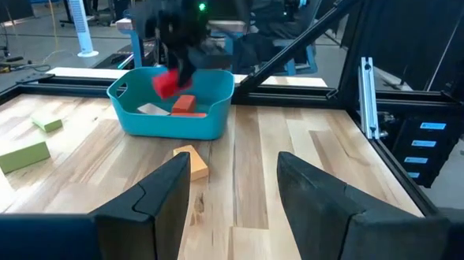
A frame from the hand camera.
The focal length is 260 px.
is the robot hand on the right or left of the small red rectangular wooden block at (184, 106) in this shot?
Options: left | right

right

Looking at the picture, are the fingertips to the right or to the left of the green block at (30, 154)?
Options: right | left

right

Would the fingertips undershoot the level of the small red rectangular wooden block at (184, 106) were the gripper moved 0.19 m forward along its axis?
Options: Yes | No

Yes

